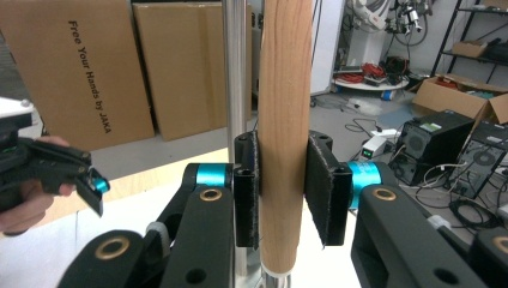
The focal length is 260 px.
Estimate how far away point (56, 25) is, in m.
1.351
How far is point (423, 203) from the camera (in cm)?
140.2
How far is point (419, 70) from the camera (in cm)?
289.5
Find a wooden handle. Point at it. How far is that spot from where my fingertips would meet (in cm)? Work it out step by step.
Where the fingertips would meet: at (274, 158), depth ≈ 11.2 cm
Wooden handle: at (284, 65), depth ≈ 8.3 cm
Forward = object depth − fingertip depth = 8.3 − 11.2 = -2.9 cm
Right of the fingertips ≈ 0.1 cm
Down from the fingertips ≈ -3.1 cm
Distance = √(forward² + right² + down²) = √((-2.9)² + 0.1² + (-3.1)²) = 4.2 cm
